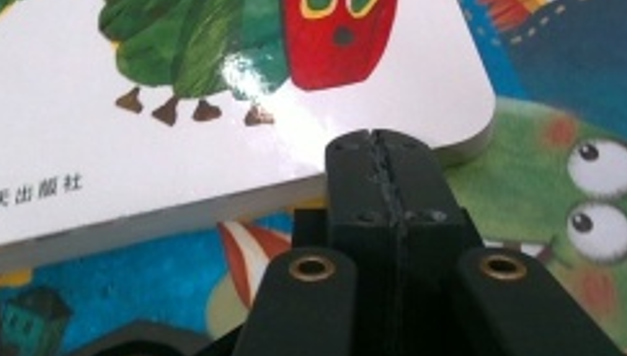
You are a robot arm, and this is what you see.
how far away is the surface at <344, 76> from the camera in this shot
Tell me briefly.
Depth: 10.2 centimeters.
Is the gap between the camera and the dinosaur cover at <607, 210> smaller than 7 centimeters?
Nope
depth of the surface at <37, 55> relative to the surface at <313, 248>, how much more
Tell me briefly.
It's 5.2 centimeters deeper.
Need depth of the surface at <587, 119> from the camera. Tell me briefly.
Around 11.2 centimeters.
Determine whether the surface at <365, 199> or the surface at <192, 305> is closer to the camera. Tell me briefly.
The surface at <365, 199> is in front.
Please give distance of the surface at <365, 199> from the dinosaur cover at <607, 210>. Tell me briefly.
5.4 centimeters
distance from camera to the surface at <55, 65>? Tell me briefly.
About 12.1 centimeters from the camera.
